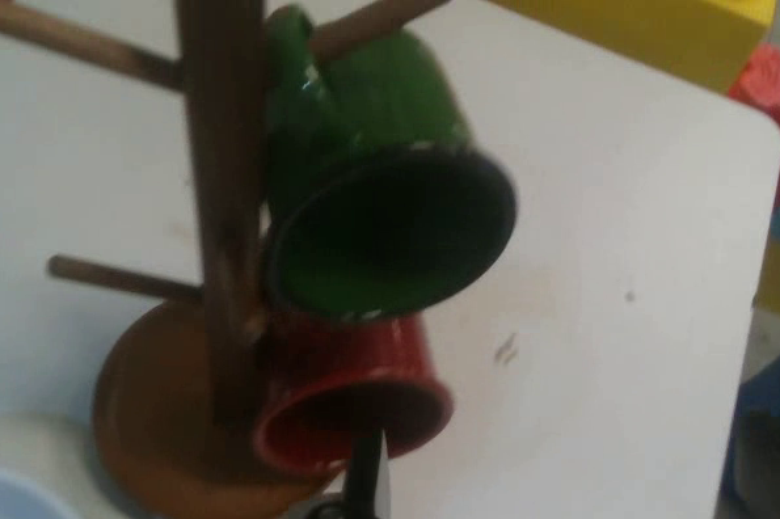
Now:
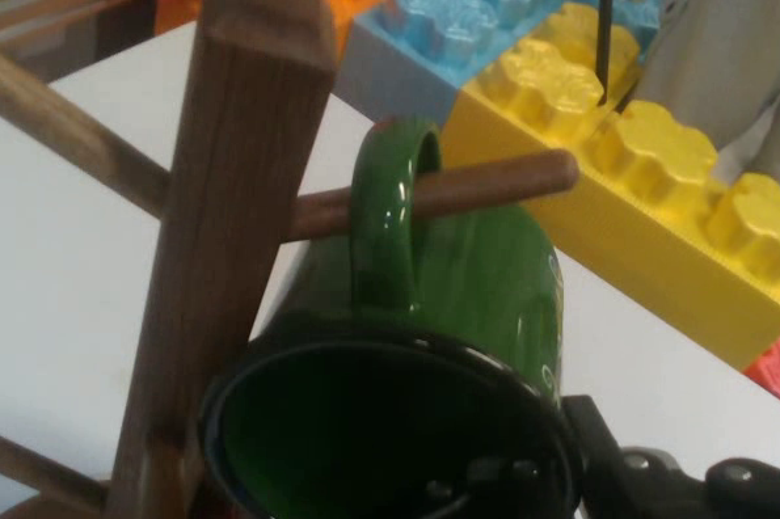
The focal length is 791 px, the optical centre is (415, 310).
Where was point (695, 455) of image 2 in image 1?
[669, 170]
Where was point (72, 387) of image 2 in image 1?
[147, 229]
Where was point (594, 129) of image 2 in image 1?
out of view
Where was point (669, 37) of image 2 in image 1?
out of view
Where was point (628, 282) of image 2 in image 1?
[605, 32]
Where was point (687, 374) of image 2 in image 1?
[655, 102]
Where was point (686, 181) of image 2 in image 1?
out of view
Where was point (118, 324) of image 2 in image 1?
[165, 172]
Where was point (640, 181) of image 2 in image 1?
out of view
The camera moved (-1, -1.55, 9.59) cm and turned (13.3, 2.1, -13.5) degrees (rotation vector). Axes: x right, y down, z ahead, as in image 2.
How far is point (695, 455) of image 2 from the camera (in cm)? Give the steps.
In image 1: (669, 170)
Lens distortion: small
Without the rotation = (669, 170) rotated by (-13.3, -2.1, 13.5) degrees = (640, 413)
Parallax in x = 640 - 695 = -55 px
Pixels from centre = 640 - 415 = 225 px
Depth = (focal length * move right - pixels from centre * move ahead) / parallax = (791 * (-1) - 225 * 9.59) / (-55) = (-791 - 2157.75) / (-55) = -2948.75 / (-55) = 53.6 cm
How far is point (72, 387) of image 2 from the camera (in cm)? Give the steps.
In image 1: (147, 229)
Lens distortion: small
Without the rotation = (147, 229) rotated by (-13.3, -2.1, 13.5) degrees = (121, 347)
Parallax in x = 121 - 72 = 49 px
Pixels from centre = 121 - 415 = -294 px
Depth = (focal length * move right - pixels from centre * move ahead) / parallax = (791 * (-1) - (-294) * 9.59) / 49 = (-791 - (-2819.46)) / 49 = 2028.46 / 49 = 41.4 cm
